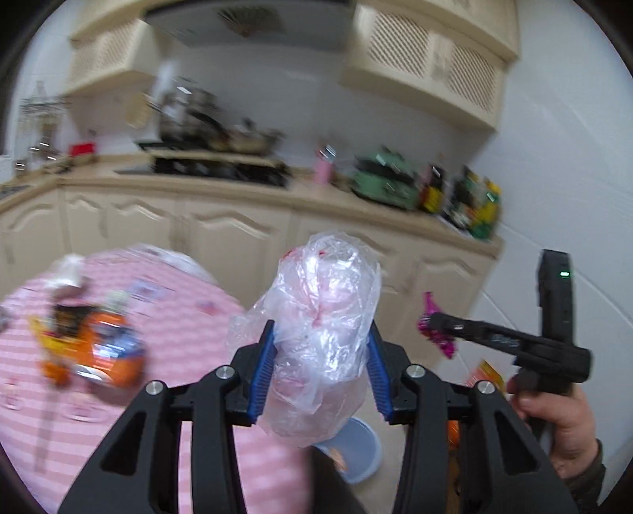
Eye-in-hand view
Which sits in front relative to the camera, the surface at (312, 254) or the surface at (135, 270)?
surface at (312, 254)
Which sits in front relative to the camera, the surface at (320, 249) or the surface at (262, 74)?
surface at (320, 249)
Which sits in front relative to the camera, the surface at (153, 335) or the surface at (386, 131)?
surface at (153, 335)
